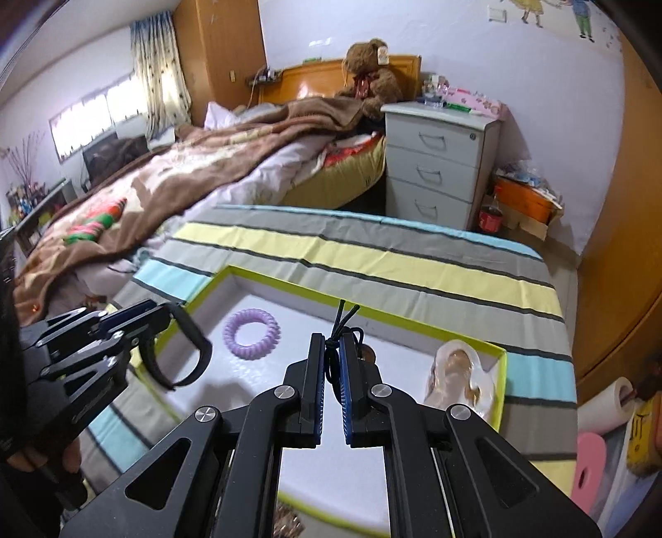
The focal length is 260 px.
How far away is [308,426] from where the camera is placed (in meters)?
0.062

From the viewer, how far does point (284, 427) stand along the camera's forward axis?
6.3 cm

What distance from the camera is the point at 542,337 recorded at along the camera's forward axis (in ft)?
0.614

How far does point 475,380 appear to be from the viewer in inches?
5.69

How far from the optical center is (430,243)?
303 millimetres

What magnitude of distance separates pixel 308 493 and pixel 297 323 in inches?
5.91

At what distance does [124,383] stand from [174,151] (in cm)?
173.9

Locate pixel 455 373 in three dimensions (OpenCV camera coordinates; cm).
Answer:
(8.7, 6.6, 15.2)

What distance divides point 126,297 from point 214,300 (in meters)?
0.179

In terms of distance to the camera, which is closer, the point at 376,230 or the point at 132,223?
the point at 376,230

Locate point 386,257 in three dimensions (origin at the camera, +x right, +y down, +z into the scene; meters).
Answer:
(0.067, -0.024, 0.293)

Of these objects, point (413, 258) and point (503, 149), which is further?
point (503, 149)

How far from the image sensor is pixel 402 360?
19.7 cm

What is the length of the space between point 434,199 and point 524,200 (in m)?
0.418

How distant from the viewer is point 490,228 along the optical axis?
2.847 ft

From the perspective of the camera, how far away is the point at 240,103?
167.9 cm

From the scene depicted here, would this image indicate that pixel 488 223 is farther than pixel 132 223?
Yes

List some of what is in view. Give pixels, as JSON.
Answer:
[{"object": "purple spiral hair tie", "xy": [252, 333]}, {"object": "black cord bracelet", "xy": [340, 323]}, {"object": "paper roll", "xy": [608, 407]}]
